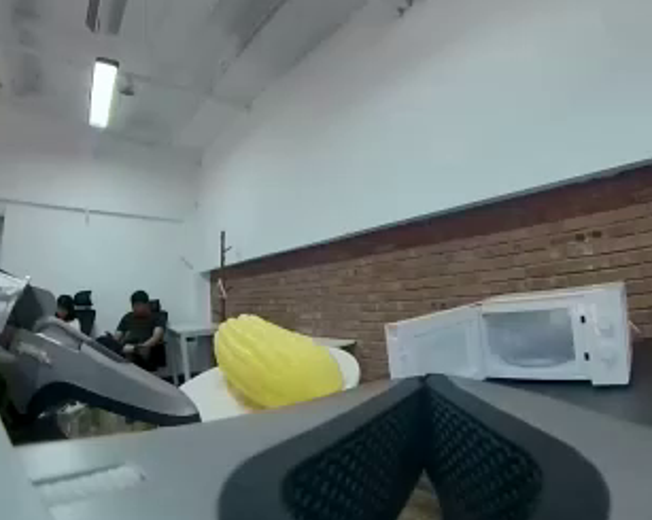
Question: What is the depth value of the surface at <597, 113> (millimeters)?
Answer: 826 millimeters.

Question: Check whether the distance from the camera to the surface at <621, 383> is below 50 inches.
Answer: Yes.

